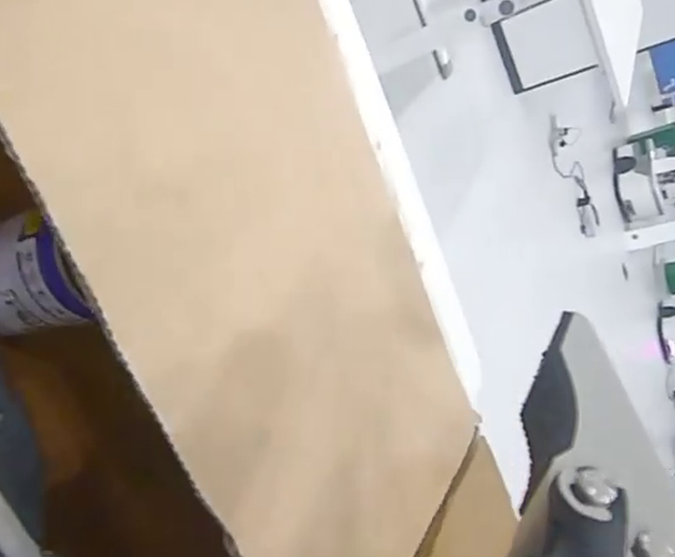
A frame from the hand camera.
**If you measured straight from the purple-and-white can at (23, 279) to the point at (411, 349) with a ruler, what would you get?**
approximately 13.2 centimetres

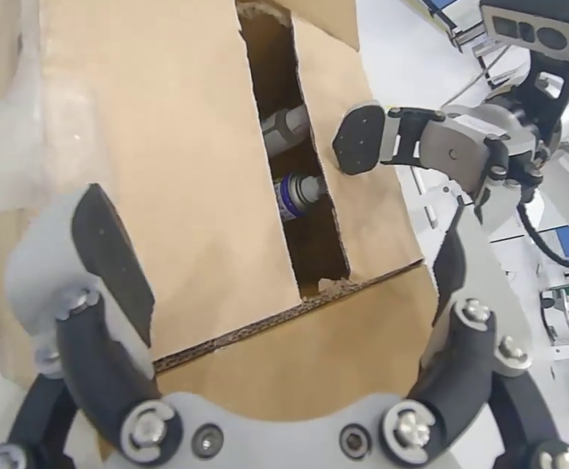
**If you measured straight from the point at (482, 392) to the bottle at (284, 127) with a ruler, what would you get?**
approximately 29.2 centimetres

